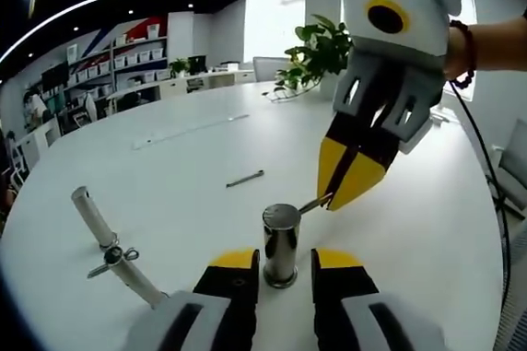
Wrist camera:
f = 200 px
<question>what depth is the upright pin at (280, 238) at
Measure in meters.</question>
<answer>0.093 meters</answer>
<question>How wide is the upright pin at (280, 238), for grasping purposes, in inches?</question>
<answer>0.7 inches</answer>
